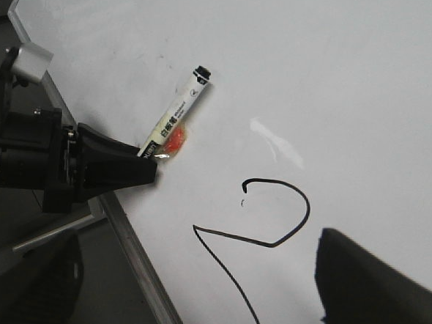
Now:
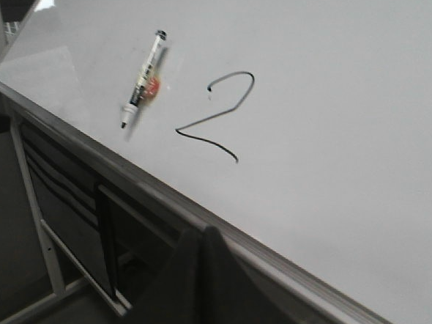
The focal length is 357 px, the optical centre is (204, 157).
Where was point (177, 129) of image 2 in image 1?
[195, 227]
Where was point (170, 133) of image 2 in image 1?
[186, 227]
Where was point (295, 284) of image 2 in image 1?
out of view
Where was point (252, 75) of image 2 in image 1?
[307, 202]
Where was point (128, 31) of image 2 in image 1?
[157, 26]
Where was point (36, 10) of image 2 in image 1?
out of view
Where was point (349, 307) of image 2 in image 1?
out of view
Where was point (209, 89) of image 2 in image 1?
[245, 189]
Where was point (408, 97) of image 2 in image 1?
out of view
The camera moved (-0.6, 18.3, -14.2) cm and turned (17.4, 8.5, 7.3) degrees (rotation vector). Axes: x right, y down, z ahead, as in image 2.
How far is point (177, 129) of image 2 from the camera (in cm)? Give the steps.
Match in image 1: (195, 227)
Lens distortion: small
With the camera's turn undone = (195, 227) rotated by (-17.4, -8.5, -7.3) degrees = (155, 357)
Disparity in y = 357 − 129 = 228 px
Pixels from centre = 357 − 157 = 200 px
Depth = (focal length × move down − pixels from centre × move ahead) ÷ disparity = (357 × 18.3 − 200 × (-14.2)) ÷ 228 = (6533.1 − (-2840)) ÷ 228 = 9373.1 ÷ 228 = 41.1 cm
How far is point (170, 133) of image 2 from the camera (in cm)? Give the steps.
Match in image 1: (186, 227)
Lens distortion: small
With the camera's turn undone = (186, 227) rotated by (-17.4, -8.5, -7.3) degrees = (144, 359)
Disparity in y = 359 − 133 = 226 px
Pixels from centre = 359 − 157 = 202 px
Depth = (focal length × move down − pixels from centre × move ahead) ÷ disparity = (357 × 18.3 − 202 × (-14.2)) ÷ 226 = (6533.1 − (-2868.4)) ÷ 226 = 9401.5 ÷ 226 = 41.6 cm
